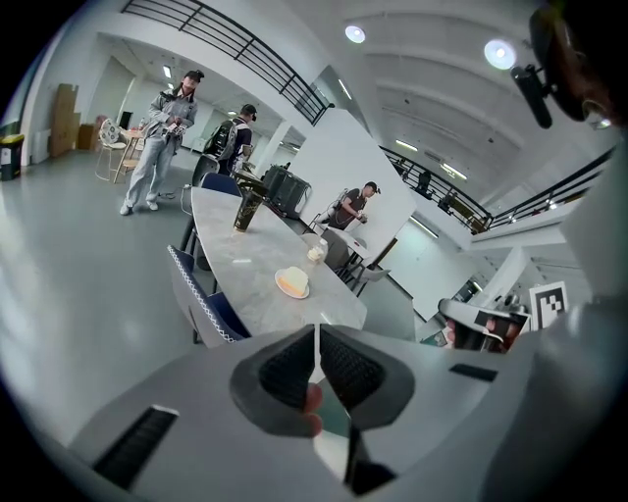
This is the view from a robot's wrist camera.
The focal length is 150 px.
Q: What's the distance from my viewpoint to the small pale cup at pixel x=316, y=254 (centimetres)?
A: Approximately 79.7 cm.
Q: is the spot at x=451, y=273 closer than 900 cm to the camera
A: yes
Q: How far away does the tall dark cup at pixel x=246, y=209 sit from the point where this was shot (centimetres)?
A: 59.0 cm from the camera.
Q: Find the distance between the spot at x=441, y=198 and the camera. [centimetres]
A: The depth is 347.8 cm.
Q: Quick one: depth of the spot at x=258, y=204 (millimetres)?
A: The spot at x=258, y=204 sits about 607 mm away.
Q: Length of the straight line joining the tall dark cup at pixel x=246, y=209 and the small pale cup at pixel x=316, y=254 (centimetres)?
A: ~41.3 cm
